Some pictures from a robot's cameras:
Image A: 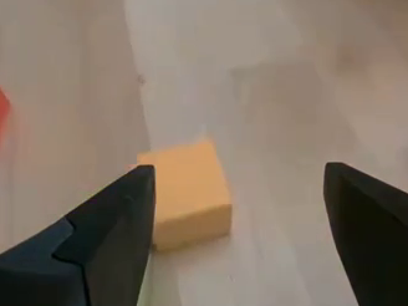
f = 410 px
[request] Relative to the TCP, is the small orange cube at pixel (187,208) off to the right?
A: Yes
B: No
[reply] B
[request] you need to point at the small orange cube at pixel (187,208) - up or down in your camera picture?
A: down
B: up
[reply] A
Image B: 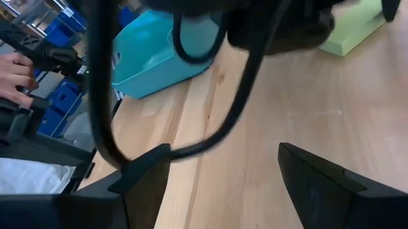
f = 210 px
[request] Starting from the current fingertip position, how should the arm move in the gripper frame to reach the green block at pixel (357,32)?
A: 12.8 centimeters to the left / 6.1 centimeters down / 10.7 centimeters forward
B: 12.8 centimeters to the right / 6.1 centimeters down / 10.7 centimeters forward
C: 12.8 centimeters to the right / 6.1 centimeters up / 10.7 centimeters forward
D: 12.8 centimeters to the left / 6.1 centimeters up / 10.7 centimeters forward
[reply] C
